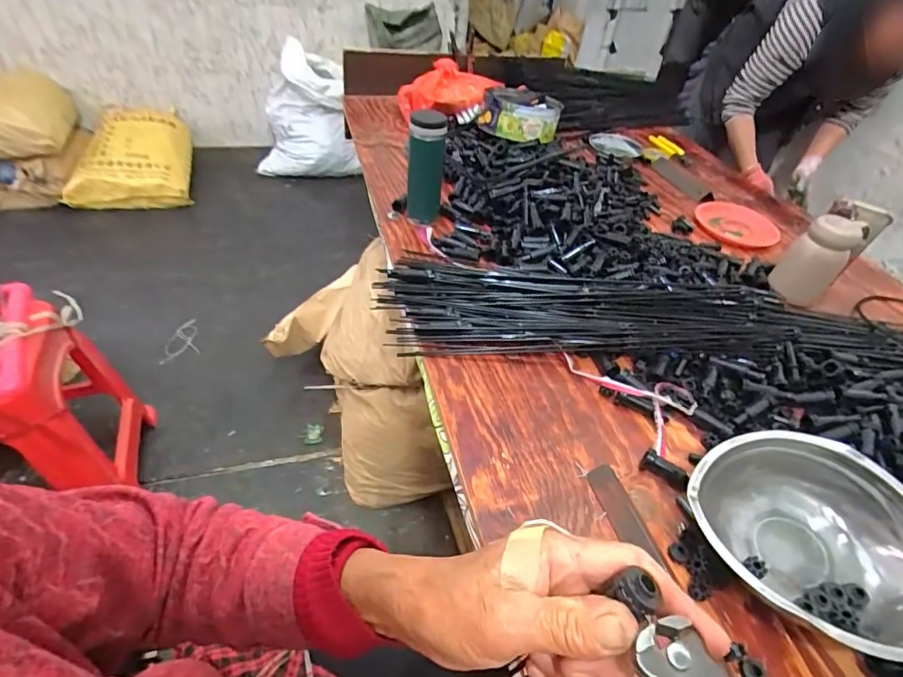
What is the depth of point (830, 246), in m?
0.742
